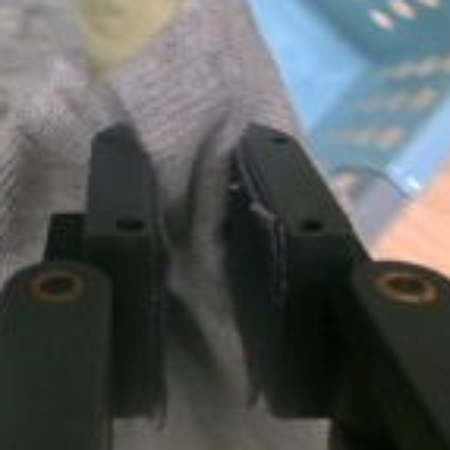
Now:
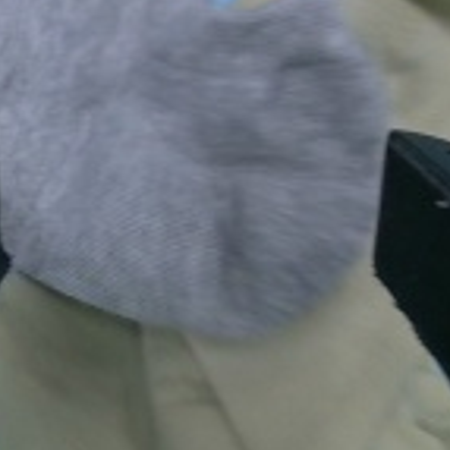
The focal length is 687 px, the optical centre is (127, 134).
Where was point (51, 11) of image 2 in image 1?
out of view
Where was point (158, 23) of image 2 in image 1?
out of view
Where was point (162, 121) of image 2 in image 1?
out of view
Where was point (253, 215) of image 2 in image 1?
[16, 99]
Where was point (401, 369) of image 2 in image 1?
hidden
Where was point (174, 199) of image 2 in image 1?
out of view
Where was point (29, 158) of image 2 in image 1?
out of view
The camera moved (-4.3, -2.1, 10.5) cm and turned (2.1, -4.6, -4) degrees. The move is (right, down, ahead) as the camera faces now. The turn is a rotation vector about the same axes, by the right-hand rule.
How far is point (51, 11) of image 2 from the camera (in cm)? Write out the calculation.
Match in image 1: out of view, so can't triangulate
Depth ≈ 15.1 cm
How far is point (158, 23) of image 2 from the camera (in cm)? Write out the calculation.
Match in image 1: out of view, so can't triangulate
Depth ≈ 15.0 cm
